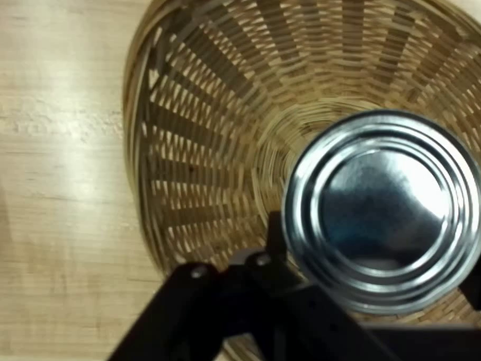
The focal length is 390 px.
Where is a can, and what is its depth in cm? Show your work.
Location: (386, 205)
Opposite edges: (307, 148), (466, 274)
Size in the image = sqrt((466 - 307)**2 + (274 - 148)**2) = 203 px
Real size ~ 6.3 cm
Depth = focal length * real size / size in the image = 390 * 6.3 / 203 = 12.1 cm
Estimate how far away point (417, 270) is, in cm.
12.1
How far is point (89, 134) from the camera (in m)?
0.231
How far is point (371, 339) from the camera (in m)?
0.080
